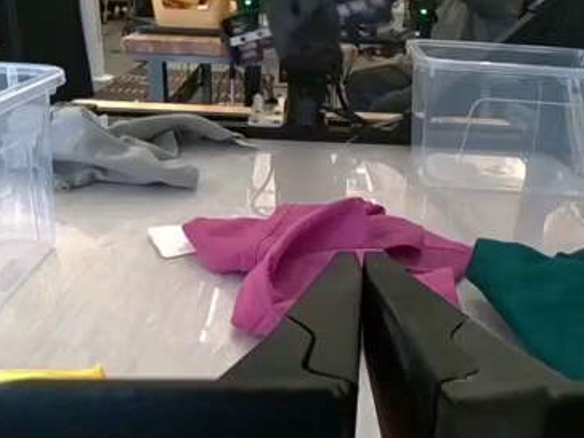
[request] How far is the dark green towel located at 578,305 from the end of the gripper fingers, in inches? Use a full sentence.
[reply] The separation between the fingertips and the dark green towel located at 578,305 measures 12.6 in.
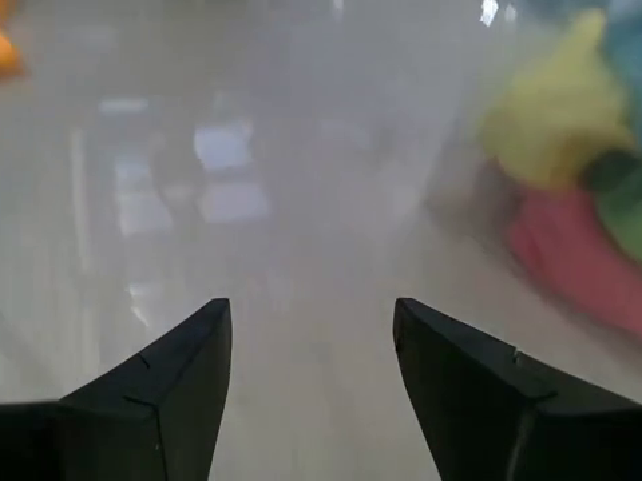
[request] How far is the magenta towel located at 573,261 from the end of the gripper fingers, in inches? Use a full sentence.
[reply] The separation between the fingertips and the magenta towel located at 573,261 measures 6.8 in.
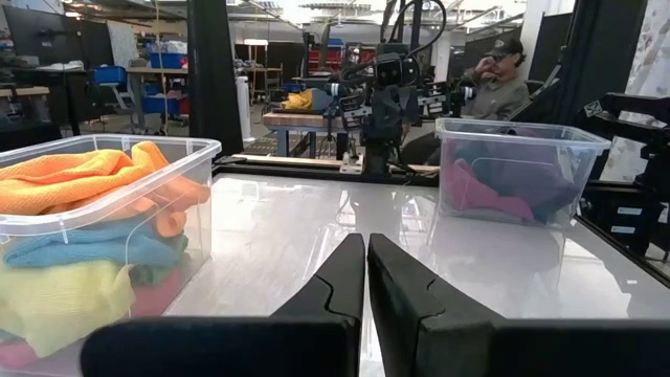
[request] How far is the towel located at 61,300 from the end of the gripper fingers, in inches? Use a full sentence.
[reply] The separation between the fingertips and the towel located at 61,300 measures 11.1 in.
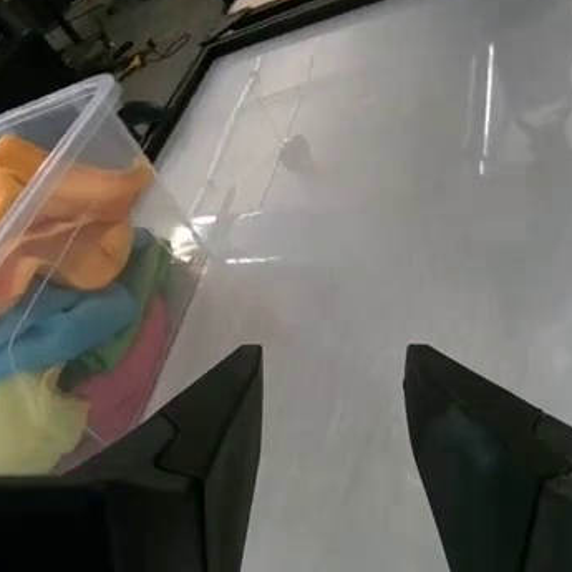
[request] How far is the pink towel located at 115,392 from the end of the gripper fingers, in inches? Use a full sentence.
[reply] The separation between the fingertips and the pink towel located at 115,392 measures 10.4 in.
